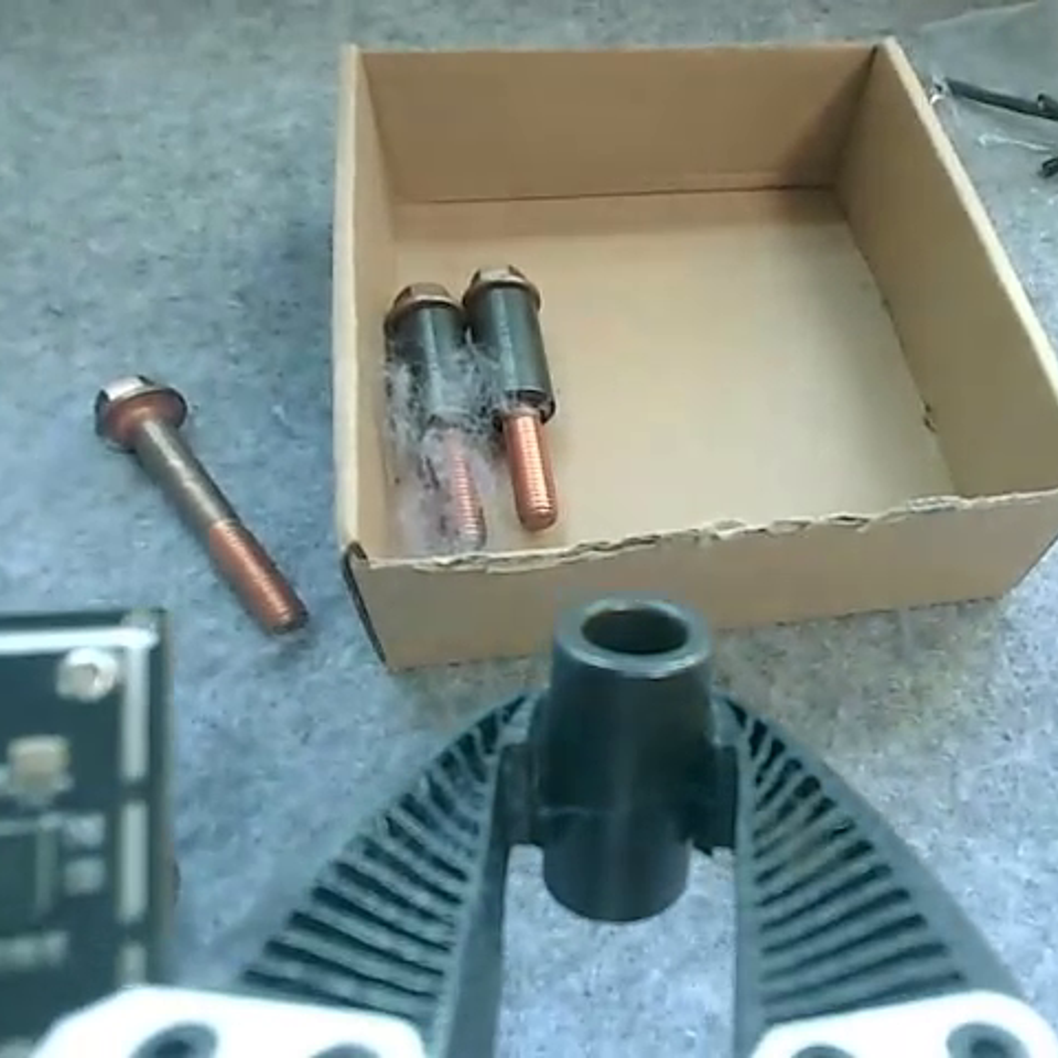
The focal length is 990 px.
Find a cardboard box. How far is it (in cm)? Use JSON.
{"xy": [818, 417], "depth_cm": 26.9}
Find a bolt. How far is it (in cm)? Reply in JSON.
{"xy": [144, 413], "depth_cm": 23.4}
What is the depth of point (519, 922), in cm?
19.5
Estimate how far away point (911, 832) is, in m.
0.213
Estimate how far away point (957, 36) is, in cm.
37.9
